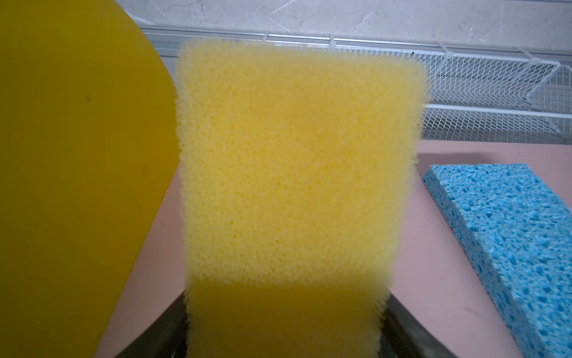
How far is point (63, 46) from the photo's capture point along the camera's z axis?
0.074 meters

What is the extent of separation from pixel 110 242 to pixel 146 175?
39 millimetres

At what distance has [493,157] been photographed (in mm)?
173

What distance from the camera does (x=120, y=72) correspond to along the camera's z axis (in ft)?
0.331

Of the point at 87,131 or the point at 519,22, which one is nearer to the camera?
the point at 87,131

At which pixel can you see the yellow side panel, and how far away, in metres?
(77, 174), 0.082 metres

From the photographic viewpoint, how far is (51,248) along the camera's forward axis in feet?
0.239

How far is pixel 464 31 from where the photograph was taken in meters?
0.267

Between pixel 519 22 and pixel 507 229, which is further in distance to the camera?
pixel 519 22

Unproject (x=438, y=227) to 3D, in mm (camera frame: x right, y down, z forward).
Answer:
(102, 36, 134)

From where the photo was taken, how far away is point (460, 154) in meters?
0.174

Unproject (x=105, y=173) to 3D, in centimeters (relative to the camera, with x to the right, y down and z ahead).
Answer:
(-8.5, 0.2, 9.5)

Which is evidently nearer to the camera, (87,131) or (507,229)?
(87,131)

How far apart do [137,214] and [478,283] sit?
0.200 metres

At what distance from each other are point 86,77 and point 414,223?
0.628ft

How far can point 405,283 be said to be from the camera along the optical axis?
0.113 m

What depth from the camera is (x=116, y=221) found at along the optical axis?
10.2cm

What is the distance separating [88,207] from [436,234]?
0.627 feet
